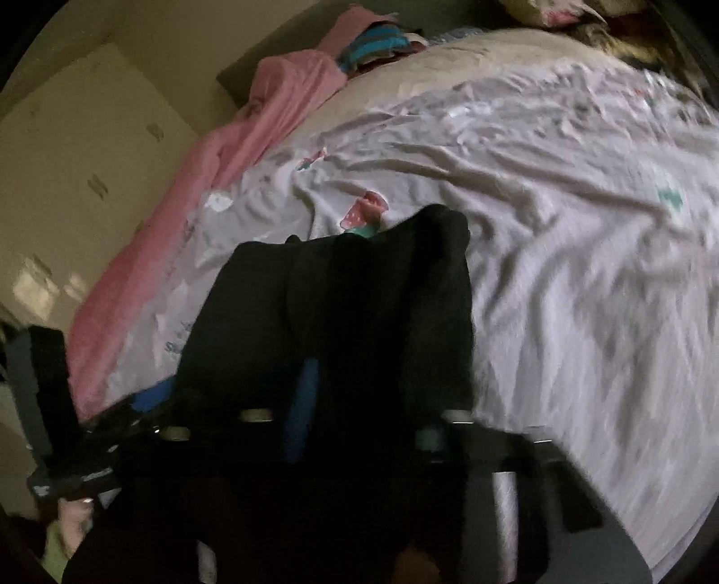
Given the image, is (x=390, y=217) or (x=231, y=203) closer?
(x=390, y=217)

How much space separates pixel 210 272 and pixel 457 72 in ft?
2.345

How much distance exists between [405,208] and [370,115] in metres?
0.311

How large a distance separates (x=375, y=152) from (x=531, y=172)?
0.702 ft

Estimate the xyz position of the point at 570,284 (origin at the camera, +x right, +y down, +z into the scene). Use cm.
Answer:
(12.4, -0.6, 12.6)

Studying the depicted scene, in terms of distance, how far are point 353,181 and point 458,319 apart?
23.0 cm

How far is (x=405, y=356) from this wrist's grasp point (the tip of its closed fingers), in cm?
2.3

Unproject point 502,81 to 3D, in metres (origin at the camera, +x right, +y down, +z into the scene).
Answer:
(0.222, -0.327, 0.283)

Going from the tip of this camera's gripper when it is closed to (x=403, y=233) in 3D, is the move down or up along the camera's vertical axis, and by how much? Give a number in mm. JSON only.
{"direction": "up", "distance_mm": 78}

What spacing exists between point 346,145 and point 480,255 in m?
0.344

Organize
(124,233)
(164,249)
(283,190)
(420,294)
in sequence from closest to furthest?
(420,294)
(283,190)
(164,249)
(124,233)

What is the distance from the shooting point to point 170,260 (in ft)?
1.958

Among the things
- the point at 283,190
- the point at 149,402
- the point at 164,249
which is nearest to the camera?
the point at 149,402

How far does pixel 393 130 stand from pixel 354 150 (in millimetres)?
67

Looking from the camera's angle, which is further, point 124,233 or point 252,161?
point 124,233

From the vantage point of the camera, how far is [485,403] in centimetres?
12.0

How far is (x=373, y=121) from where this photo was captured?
1.366 ft

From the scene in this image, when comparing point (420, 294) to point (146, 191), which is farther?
point (146, 191)

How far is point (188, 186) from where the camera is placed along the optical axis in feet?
2.126

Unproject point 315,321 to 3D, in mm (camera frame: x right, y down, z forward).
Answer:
(-28, 18, 180)

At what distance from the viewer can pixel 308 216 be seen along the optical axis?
1.016ft

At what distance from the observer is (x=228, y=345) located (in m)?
0.184

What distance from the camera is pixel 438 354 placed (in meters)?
0.125

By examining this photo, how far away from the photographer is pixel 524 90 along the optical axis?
25.9 cm

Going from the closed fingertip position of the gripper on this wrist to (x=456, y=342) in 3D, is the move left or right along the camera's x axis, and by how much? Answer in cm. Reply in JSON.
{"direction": "right", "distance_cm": 4.9}

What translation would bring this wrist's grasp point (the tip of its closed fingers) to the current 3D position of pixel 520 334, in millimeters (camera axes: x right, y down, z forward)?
(87, -15, 1)

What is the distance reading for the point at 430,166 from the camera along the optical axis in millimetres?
248
